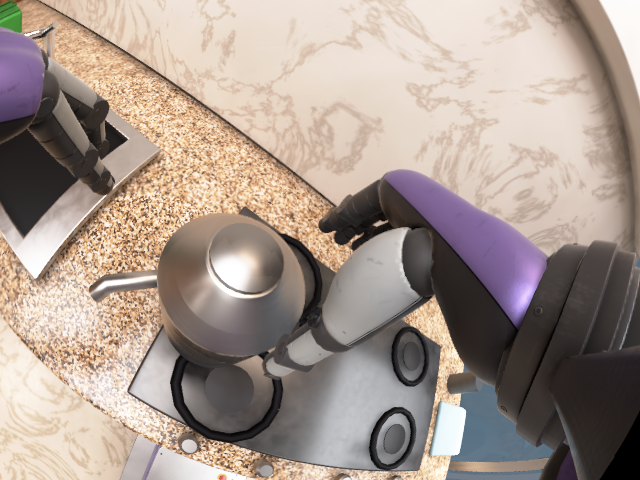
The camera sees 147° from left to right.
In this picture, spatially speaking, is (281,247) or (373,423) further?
(373,423)

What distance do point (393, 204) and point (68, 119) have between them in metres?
0.223

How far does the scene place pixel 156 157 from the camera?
50.6cm

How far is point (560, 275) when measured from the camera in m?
0.057

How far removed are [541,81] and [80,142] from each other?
74.7cm

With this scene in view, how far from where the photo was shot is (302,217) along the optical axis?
0.713 metres

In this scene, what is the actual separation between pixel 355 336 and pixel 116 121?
0.716m

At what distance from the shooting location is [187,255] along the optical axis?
232 mm

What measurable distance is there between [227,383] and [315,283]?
0.324 m

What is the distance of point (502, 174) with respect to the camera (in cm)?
52.1

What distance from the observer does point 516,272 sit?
0.235ft

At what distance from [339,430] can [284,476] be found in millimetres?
177

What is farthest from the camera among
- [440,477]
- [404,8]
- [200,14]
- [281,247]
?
[440,477]

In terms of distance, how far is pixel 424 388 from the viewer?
27.51 inches

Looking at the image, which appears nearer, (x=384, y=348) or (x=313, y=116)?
(x=313, y=116)

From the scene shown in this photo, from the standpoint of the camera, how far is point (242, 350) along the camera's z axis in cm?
23.6

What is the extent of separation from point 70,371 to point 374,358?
2.370 feet

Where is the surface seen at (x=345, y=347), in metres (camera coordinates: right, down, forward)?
(0.017, 0.074, 0.160)

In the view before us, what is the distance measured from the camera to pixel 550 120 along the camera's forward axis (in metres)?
0.364

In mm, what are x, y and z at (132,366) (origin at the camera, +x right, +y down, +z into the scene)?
(-337, 228, 318)

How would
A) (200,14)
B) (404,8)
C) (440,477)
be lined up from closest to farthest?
(404,8) < (200,14) < (440,477)

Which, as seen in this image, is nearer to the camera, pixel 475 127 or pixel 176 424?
pixel 176 424

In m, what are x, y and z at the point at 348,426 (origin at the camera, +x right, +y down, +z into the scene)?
(0.071, 0.462, 0.495)
